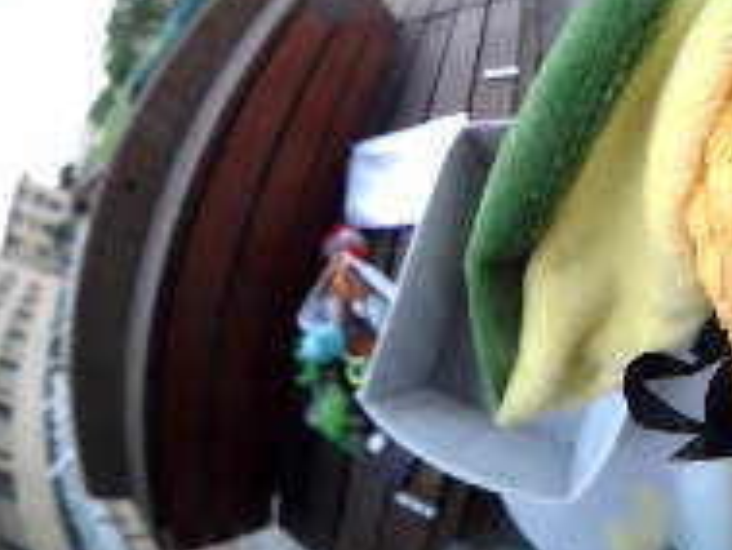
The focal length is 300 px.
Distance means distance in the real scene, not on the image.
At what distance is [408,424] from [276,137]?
89.5cm

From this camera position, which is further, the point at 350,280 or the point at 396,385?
the point at 350,280

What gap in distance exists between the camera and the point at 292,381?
3.187 feet

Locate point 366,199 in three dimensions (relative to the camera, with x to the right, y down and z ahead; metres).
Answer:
(-0.001, -0.240, 0.938)

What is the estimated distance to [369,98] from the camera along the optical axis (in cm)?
109.8

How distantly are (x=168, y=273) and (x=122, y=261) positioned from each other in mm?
350

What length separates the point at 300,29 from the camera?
855 millimetres

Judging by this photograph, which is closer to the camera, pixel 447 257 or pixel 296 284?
pixel 447 257

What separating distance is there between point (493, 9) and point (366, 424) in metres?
1.658

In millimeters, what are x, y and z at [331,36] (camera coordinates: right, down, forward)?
(-156, -927, 939)

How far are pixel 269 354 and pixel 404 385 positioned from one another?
0.694 meters

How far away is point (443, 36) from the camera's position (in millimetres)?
1010

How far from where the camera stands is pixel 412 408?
34.7 cm

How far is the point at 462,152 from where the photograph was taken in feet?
1.097

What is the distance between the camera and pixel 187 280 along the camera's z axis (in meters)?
0.780

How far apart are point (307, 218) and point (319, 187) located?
11.8cm

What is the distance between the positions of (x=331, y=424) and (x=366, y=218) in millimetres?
602

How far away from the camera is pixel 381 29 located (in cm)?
109.3

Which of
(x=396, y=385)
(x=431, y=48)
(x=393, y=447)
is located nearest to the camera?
(x=396, y=385)

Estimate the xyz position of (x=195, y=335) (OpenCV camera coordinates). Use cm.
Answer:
(-48.0, 18.8, 80.5)

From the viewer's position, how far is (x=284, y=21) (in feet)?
2.671

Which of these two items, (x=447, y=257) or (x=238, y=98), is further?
(x=238, y=98)

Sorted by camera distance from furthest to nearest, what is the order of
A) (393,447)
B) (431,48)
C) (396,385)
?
(431,48) → (393,447) → (396,385)
